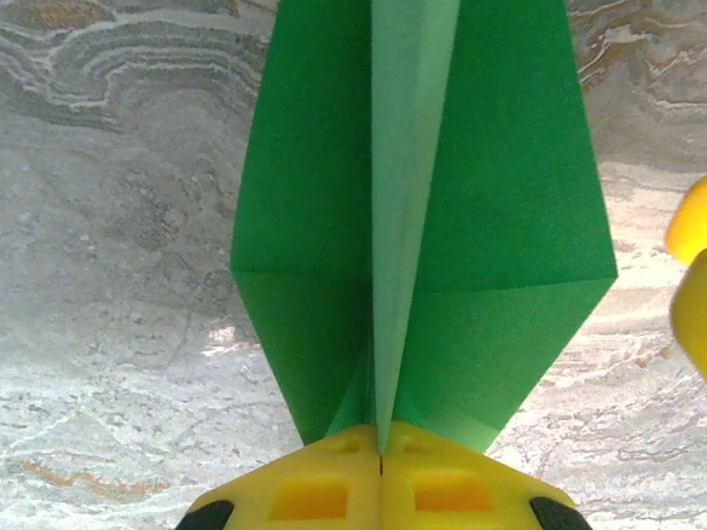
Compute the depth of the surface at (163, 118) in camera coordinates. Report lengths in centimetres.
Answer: 9.1 cm or so.
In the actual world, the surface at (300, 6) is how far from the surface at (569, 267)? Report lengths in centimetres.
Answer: That's roughly 7.6 cm.
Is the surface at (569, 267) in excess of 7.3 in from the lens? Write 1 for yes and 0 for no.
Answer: 0
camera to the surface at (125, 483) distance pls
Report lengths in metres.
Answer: Roughly 0.120 m from the viewpoint.
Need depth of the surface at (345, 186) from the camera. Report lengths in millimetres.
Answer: Its depth is about 96 mm.
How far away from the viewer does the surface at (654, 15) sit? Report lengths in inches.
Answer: I'd say 3.9 in.
